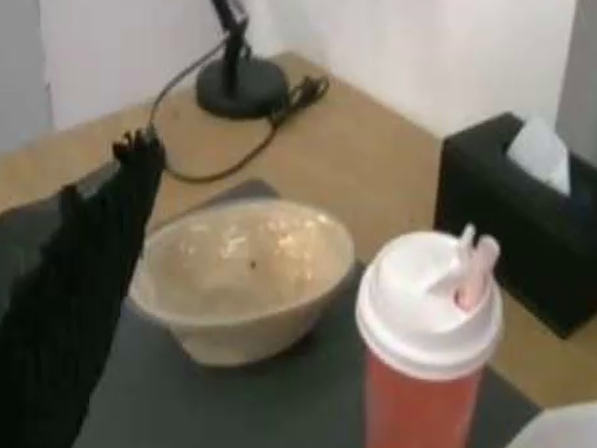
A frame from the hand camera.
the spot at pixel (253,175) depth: 867 mm
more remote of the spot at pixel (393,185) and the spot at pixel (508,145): The spot at pixel (393,185)
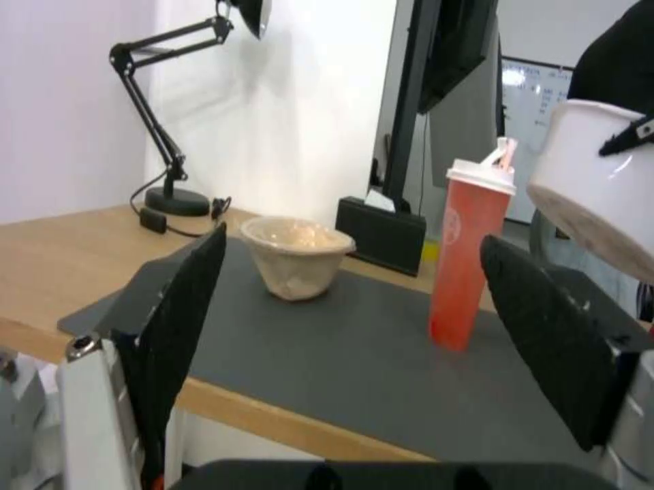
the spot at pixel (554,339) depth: 91 mm
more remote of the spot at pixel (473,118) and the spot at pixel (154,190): The spot at pixel (473,118)
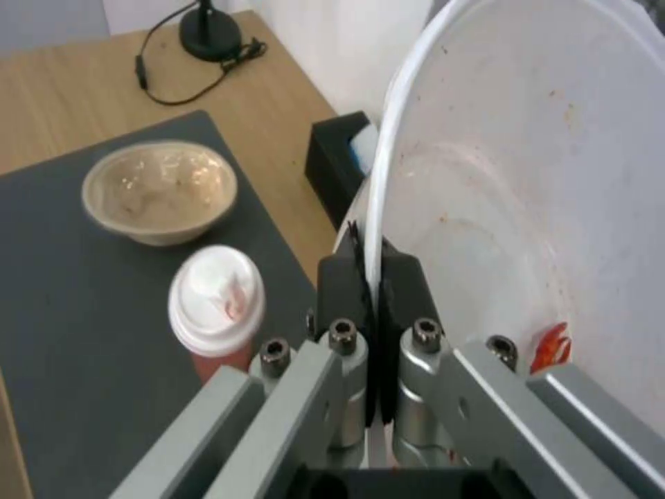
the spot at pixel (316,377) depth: 75 mm
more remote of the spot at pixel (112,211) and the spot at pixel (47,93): The spot at pixel (47,93)
